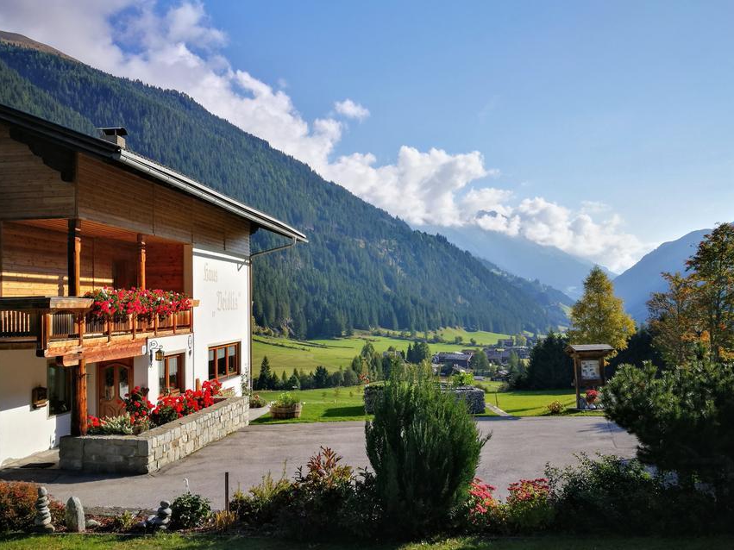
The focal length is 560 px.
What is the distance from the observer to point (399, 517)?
8.37 m

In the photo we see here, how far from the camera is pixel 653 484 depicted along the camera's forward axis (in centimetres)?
900

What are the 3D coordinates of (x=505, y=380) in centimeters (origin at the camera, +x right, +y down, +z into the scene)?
(1870, 1430, 7669)

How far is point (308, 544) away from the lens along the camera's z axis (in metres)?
8.44

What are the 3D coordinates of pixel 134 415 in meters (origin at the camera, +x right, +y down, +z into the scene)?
(-6.27, 3.77, 14.80)

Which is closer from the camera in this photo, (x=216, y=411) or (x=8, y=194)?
(x=8, y=194)

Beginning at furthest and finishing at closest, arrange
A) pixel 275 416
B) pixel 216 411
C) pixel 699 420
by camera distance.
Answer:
pixel 275 416 > pixel 216 411 > pixel 699 420

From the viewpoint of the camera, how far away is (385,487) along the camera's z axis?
27.3 feet

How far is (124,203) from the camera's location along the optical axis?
51.3 ft

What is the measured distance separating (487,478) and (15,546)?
8969 millimetres

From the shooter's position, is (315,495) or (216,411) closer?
(315,495)

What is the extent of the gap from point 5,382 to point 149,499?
211 inches

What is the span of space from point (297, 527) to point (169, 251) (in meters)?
13.9

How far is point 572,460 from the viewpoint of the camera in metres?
13.7

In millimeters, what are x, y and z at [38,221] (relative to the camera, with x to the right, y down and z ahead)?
(-8628, -1390, 14320)

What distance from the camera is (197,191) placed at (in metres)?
17.2

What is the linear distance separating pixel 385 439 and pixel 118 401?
468 inches

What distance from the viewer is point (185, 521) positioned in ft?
30.0

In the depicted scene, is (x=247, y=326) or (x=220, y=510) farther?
(x=247, y=326)

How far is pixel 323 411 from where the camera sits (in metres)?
22.7

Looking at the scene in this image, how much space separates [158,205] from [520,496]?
44.8 feet

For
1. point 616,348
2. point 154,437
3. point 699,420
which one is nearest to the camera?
point 699,420

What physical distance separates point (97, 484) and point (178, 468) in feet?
6.50
